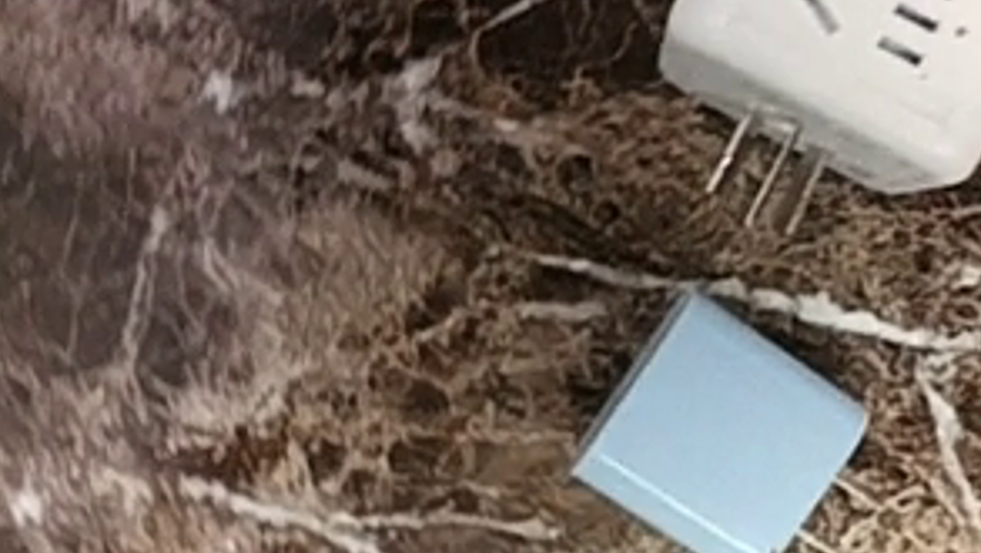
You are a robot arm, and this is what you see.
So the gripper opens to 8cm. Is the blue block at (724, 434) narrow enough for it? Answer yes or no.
yes

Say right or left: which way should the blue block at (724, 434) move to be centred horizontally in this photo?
left

